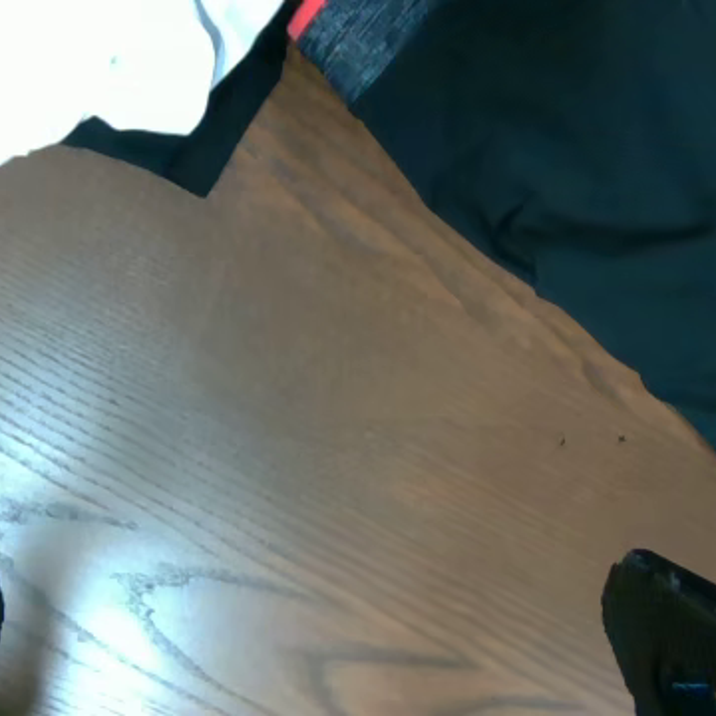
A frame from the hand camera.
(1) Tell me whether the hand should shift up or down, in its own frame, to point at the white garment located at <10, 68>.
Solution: up
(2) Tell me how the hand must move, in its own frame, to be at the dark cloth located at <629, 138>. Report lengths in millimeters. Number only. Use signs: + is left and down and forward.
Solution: -163, -29, 271
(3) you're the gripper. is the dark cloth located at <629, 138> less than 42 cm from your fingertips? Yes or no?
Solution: yes
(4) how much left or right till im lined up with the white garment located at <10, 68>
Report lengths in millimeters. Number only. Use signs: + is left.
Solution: 115
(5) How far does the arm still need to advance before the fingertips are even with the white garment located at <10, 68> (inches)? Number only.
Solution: 7.9
